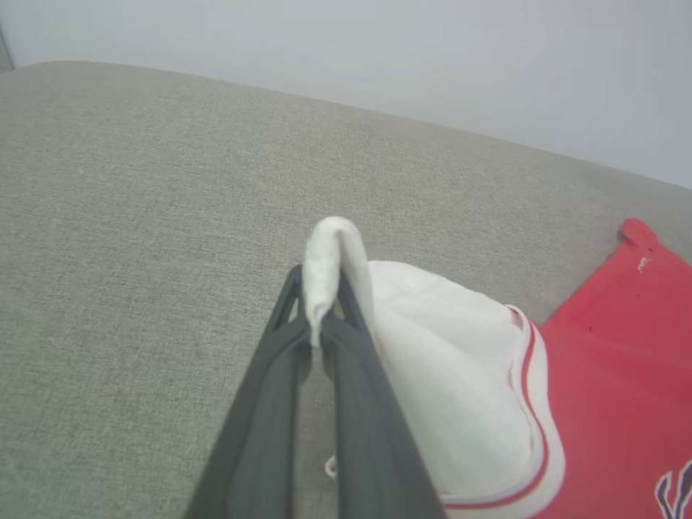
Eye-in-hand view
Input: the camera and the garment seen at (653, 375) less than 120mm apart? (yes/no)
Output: No
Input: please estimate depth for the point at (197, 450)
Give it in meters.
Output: About 0.160m
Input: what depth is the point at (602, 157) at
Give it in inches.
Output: About 28.0in
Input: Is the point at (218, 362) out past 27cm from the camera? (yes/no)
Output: No
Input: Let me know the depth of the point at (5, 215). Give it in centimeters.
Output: About 21.5cm
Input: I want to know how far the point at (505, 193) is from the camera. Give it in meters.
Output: About 0.361m
